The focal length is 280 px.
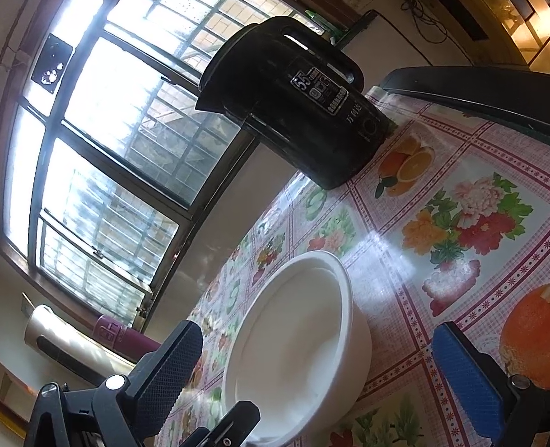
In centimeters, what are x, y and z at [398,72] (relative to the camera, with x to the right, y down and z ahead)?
(21.7, -28.8, 42.8)

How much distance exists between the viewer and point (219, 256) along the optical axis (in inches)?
57.10

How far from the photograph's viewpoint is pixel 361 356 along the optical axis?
0.13 metres

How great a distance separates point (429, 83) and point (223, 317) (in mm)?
519

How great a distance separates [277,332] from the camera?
23.2 cm

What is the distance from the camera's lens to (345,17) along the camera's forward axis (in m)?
0.92

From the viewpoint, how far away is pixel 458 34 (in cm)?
84.0

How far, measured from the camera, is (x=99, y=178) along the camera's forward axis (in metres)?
1.43

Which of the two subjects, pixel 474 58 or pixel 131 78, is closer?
pixel 474 58

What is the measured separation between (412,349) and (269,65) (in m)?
0.33

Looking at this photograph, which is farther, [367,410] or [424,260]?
[424,260]

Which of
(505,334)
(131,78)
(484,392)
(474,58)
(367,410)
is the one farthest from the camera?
(131,78)

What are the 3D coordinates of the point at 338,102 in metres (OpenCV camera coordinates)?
(0.075, -0.152, 0.319)

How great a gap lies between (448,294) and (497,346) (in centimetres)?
4.9

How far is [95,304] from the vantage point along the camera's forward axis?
1909 mm

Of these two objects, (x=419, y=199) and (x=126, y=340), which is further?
(x=126, y=340)

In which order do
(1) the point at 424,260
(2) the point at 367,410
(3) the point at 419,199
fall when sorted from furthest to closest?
(3) the point at 419,199
(1) the point at 424,260
(2) the point at 367,410

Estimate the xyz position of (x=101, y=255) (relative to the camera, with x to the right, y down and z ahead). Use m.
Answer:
(-1.204, 0.194, 1.635)

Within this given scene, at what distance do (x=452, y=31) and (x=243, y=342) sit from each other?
1.43 meters

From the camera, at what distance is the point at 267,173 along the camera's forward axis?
123.6 centimetres

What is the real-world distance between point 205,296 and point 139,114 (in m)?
1.18

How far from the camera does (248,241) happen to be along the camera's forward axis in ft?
2.08

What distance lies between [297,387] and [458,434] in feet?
0.48
